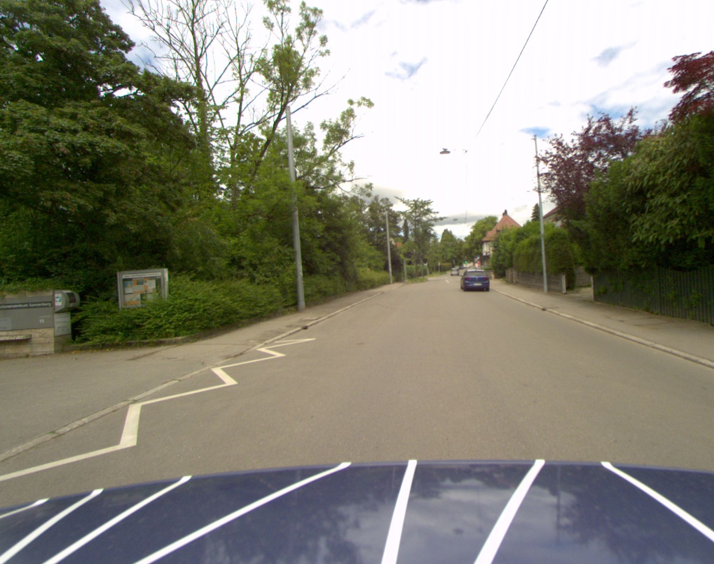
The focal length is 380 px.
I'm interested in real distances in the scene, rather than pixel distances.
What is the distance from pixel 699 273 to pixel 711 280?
0.27 m

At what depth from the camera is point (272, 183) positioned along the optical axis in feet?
53.4

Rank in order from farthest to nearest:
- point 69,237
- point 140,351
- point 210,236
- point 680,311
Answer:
point 69,237
point 210,236
point 140,351
point 680,311

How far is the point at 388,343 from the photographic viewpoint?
346 inches

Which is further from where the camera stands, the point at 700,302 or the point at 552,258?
the point at 552,258

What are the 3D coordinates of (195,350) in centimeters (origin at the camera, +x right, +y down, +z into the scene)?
(-373, 164, 983)

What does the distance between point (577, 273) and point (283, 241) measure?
14.2 meters

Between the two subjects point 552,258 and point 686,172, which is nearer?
point 686,172

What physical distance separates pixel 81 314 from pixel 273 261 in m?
6.54

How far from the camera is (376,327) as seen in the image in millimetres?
11779

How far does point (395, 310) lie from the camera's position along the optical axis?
16.0 meters

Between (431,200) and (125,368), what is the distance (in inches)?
1833

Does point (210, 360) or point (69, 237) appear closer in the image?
point (210, 360)

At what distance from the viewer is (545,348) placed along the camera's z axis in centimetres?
721

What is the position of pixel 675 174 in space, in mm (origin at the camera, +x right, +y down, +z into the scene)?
(6577, -2198, 6768)

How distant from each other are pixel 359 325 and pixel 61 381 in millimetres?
7217

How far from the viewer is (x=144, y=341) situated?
10.3 meters

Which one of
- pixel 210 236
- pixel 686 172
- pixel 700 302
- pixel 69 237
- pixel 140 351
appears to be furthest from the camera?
pixel 69 237

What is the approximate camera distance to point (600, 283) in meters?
12.4

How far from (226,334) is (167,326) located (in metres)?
2.03

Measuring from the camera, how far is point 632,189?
27.2ft

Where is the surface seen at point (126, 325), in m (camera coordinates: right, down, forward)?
(-5.50, 1.04, 10.30)

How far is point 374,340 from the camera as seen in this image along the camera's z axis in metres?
9.33
